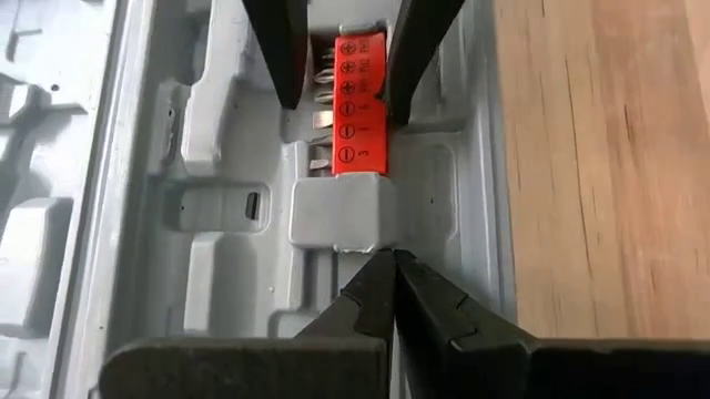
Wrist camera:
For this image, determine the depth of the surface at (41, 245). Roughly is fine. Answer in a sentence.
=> That's 13 cm.
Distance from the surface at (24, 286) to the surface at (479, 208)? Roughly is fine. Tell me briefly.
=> About 16 cm.
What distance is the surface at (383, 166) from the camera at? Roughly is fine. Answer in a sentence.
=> The camera is 11 cm from the surface at (383, 166).
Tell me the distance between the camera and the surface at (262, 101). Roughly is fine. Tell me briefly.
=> Estimated at 13 cm.
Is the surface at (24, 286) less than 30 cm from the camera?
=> Yes.
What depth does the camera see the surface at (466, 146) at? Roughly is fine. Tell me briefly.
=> Around 11 cm.
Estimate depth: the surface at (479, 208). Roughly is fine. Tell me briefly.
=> 11 cm from the camera.
